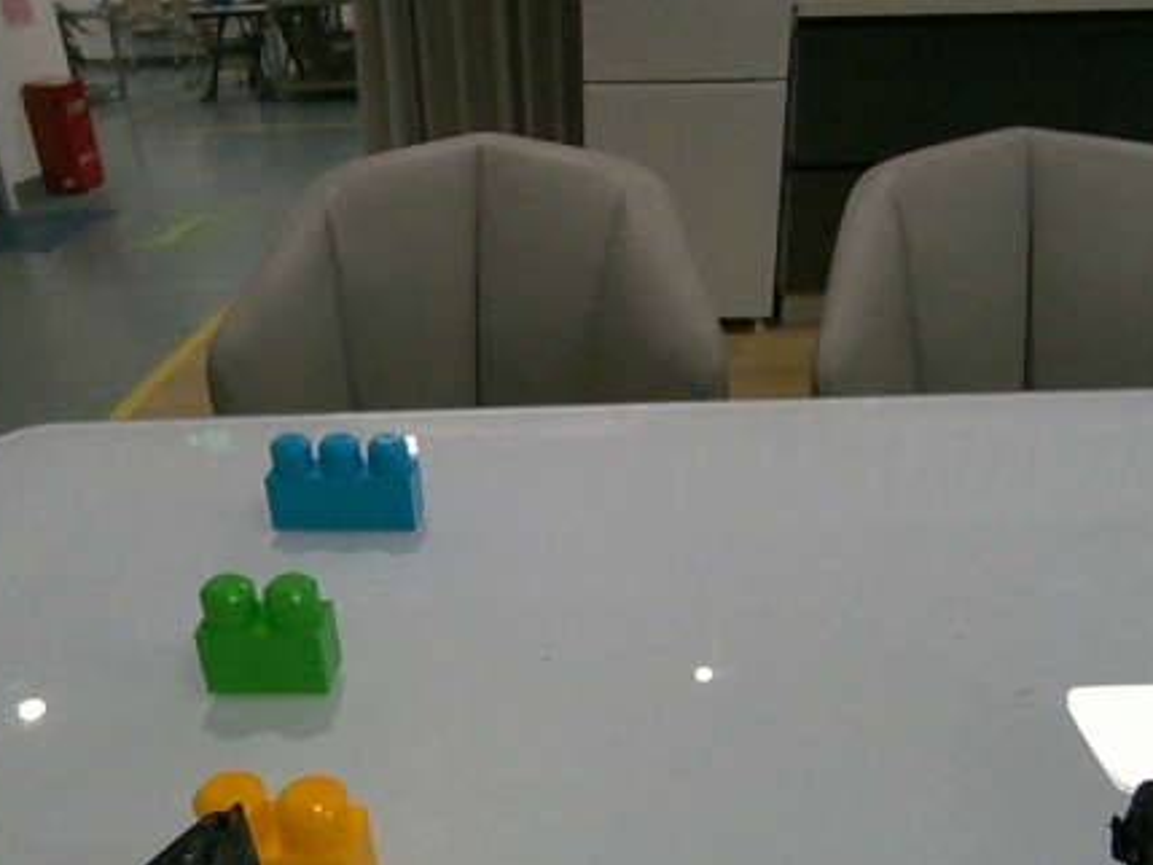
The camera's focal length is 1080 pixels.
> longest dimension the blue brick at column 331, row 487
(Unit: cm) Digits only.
9.9
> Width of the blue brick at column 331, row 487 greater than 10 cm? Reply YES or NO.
NO
